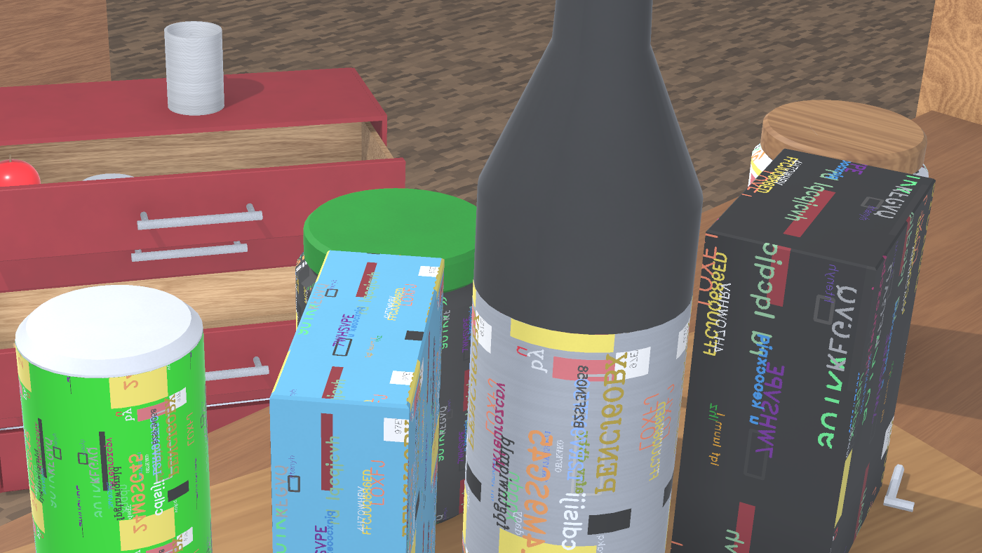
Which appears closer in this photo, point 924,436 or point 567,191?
point 567,191

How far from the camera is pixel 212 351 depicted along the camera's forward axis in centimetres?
200.9

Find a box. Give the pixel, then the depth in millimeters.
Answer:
(798, 356), 603 millimeters

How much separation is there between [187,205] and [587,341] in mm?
1476

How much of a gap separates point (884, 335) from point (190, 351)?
26.7 centimetres

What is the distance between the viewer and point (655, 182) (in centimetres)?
51.1

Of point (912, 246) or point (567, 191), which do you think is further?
point (912, 246)

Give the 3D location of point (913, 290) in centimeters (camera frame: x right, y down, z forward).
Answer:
(17.7, 0.6, 67.1)

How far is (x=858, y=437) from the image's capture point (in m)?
0.63

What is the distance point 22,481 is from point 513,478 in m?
1.76

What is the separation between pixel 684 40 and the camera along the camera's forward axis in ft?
13.71

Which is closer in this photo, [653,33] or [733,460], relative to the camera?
[733,460]

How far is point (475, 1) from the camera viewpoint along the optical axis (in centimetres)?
441.6

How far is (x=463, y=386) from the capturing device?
0.65 metres

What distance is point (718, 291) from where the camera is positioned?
1.993 feet

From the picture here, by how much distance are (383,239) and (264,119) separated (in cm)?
147.8

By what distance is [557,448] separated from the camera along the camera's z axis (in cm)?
54.1

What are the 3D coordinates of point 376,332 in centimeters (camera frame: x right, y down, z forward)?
(-3.3, 1.6, 45.8)
